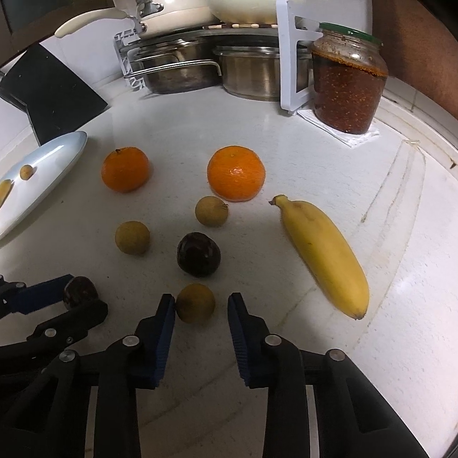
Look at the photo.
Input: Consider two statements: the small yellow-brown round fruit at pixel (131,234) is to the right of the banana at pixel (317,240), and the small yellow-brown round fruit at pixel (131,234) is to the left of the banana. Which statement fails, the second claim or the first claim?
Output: The first claim.
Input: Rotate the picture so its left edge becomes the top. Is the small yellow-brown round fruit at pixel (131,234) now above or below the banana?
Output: Above.
